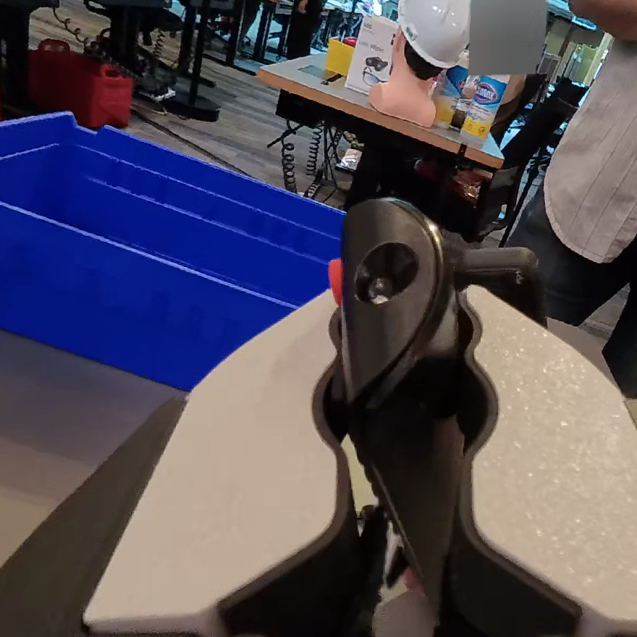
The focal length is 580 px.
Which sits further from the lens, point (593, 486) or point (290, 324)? point (290, 324)
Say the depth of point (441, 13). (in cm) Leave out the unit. 153.0
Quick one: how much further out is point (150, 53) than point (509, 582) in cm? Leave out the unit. 413.3
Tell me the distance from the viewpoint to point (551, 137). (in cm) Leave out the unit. 216.0
